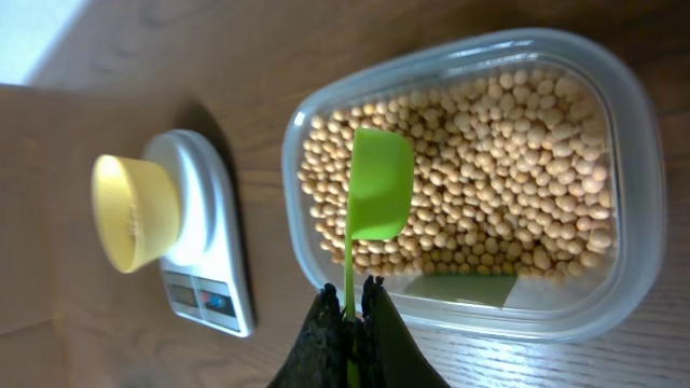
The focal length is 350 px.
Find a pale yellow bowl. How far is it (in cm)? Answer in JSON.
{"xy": [133, 188], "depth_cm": 31.2}
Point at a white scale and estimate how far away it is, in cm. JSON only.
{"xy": [202, 265], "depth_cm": 37.2}
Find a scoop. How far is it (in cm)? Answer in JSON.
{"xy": [382, 167], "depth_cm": 12.5}
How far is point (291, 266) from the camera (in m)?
0.319
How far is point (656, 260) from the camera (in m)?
0.106
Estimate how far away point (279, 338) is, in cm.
34.1
